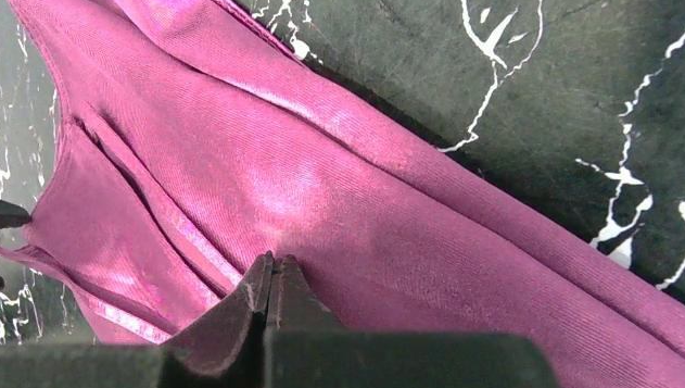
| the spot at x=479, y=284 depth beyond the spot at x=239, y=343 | 1.4 inches. |
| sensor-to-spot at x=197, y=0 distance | 5.4 inches. |
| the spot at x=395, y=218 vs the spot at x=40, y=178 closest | The spot at x=395, y=218. |
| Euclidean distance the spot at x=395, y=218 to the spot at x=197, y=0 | 3.4 inches. |
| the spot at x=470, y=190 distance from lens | 4.3 inches. |
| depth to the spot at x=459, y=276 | 4.4 inches. |
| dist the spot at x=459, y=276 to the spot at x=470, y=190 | 0.8 inches. |
